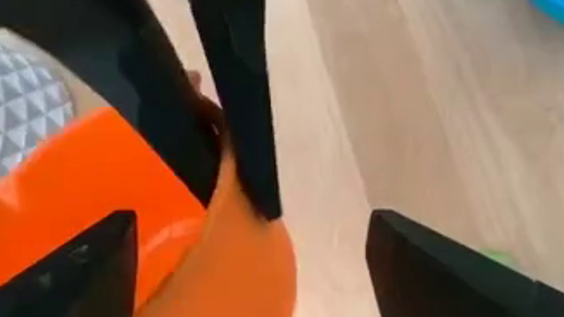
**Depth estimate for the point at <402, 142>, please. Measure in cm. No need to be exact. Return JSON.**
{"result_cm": 30}

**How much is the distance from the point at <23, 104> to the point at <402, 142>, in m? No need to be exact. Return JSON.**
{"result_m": 0.22}

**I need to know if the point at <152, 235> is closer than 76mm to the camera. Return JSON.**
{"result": false}

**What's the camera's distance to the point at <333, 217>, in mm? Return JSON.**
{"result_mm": 310}

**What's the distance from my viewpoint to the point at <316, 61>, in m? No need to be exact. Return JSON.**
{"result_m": 0.32}

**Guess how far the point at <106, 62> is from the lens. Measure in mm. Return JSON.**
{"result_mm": 107}

